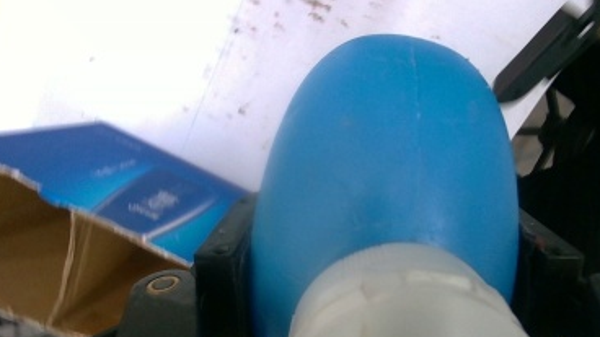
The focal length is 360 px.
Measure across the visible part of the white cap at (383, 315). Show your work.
Actual span: about 3.3 cm
Edge pixels: (295, 315), (512, 315)
Apparent span = 512 - 295 = 217 px
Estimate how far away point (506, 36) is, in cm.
33.6
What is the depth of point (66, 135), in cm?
30.0
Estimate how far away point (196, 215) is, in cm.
29.0
